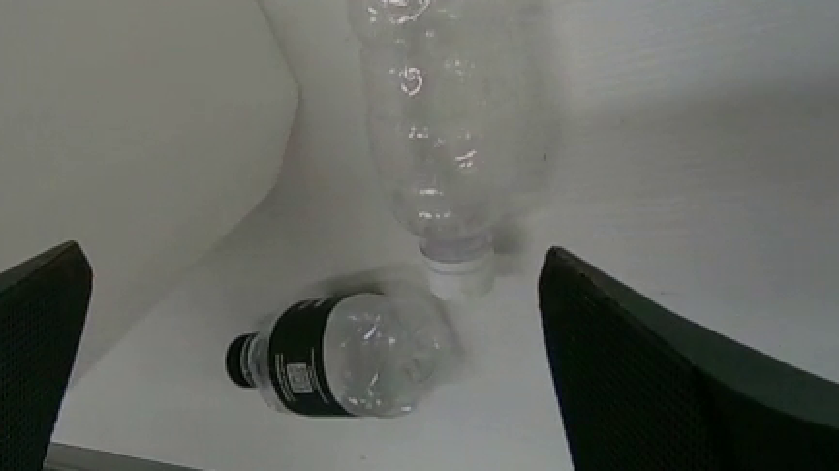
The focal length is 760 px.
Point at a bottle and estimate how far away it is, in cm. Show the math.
Location: (365, 353)
Endpoints: (340, 297), (340, 415)
Size in the image = 415 − 297 = 118 px
True size ≈ 5.8 cm
Depth = focal length × true size / size in the image = 760 × 5.8 / 118 = 37.4 cm
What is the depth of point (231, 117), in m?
0.330
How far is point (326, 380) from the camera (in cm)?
37.0
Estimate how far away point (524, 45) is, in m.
0.314
